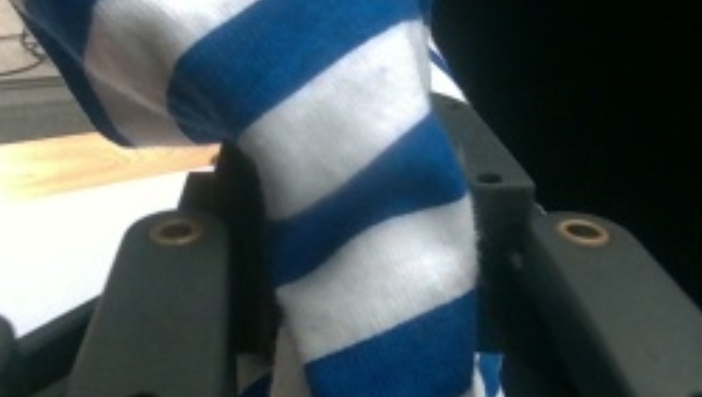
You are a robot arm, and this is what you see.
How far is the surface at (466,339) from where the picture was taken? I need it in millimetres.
78 mm or so.

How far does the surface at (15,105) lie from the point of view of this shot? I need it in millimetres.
Approximately 1745 mm.

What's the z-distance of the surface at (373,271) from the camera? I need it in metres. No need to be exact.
Approximately 0.07 m.

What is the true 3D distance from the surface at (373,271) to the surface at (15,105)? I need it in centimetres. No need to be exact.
Approximately 197 cm.

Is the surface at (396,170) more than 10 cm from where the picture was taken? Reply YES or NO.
NO

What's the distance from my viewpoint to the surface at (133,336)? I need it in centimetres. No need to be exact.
About 6 cm from the camera.

